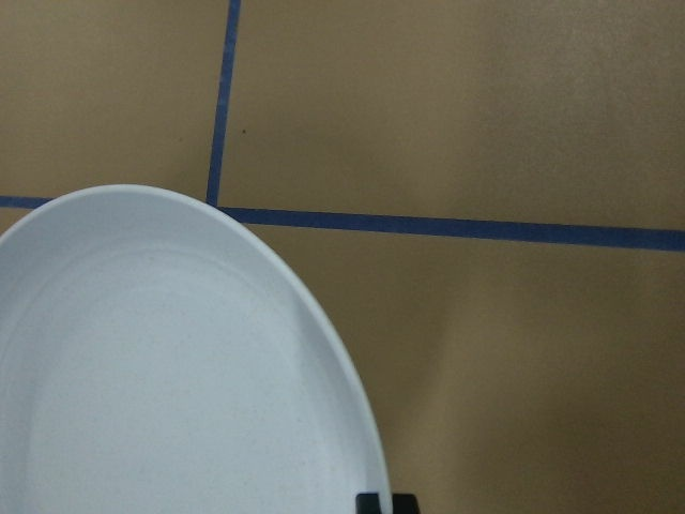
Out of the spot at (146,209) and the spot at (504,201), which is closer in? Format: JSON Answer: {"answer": "spot at (146,209)"}
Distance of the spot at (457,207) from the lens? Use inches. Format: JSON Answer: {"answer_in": 11.1}
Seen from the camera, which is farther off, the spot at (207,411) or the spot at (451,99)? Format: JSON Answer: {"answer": "spot at (451,99)"}
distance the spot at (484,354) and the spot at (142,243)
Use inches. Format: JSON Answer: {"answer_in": 7.2}
